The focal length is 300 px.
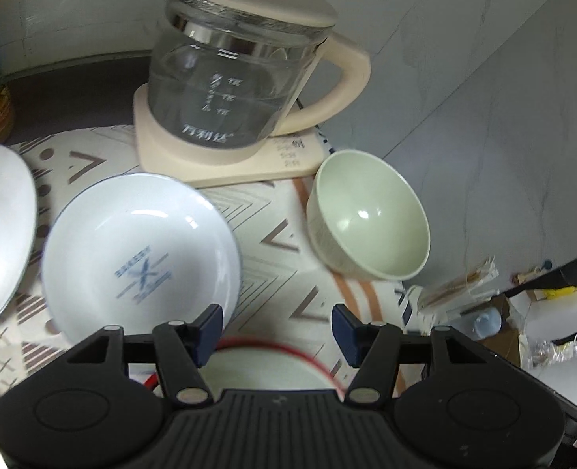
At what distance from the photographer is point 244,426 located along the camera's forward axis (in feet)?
0.159

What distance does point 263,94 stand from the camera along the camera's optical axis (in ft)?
0.709

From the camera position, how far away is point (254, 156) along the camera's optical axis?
31.0 cm

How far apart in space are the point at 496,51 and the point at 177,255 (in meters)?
0.882

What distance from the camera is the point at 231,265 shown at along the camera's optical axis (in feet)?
0.809

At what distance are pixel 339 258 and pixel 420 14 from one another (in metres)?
0.479

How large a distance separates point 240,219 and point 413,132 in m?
0.781

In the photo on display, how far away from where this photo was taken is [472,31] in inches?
17.46

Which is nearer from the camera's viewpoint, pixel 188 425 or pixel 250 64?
pixel 188 425

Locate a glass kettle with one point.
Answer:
(234,68)

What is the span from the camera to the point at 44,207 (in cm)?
21.0

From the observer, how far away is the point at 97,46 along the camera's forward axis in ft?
0.813

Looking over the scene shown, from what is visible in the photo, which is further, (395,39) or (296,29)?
(395,39)

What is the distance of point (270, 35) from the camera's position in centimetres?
16.8

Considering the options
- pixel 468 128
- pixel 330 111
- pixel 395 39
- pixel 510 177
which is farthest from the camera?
pixel 468 128

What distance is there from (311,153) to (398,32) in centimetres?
33.2

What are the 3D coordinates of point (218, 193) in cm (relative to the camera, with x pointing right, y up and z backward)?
(-7.3, 4.3, -29.9)

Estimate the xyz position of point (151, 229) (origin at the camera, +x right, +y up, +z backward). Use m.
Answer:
(-0.124, 0.005, -0.247)

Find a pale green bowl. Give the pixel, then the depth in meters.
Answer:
[368,213], 0.354 meters
